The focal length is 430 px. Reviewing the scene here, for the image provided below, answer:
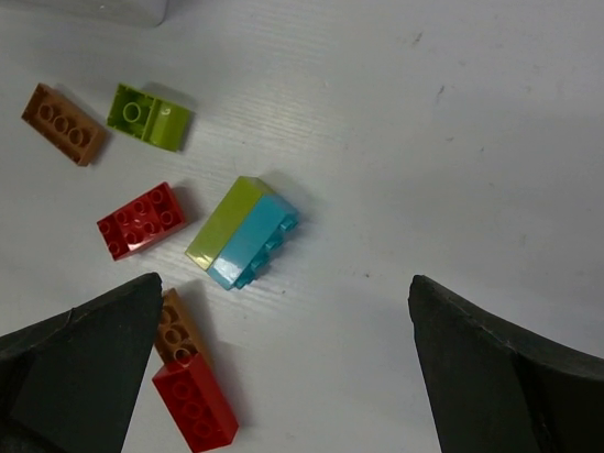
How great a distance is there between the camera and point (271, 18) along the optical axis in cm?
28.8

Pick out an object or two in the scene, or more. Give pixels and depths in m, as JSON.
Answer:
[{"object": "lime-and-cyan lego", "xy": [243, 231], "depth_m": 0.270}, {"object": "red brick", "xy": [194, 404], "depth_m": 0.290}, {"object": "orange-brown brick", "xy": [173, 327], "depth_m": 0.301}]

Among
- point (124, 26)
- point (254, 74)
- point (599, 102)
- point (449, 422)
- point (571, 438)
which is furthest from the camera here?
point (124, 26)

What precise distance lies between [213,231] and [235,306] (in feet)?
0.207

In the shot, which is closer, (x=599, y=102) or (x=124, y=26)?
(x=599, y=102)

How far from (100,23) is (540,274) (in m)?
0.348

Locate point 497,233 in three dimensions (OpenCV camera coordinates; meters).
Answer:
(0.119, 0.004, 0.263)

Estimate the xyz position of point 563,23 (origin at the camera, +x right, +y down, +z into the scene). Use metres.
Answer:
(0.151, -0.117, 0.248)

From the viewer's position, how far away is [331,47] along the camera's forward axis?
0.918 feet

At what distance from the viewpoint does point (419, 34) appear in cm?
26.7

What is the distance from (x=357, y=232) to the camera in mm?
284

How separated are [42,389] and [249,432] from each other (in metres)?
0.259

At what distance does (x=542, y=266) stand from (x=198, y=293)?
228 mm

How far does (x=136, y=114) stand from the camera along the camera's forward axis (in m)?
0.302

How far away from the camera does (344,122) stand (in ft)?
0.922

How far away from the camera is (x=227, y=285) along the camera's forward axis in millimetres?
275

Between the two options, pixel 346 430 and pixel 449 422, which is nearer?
pixel 449 422

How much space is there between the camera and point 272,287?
0.300 m
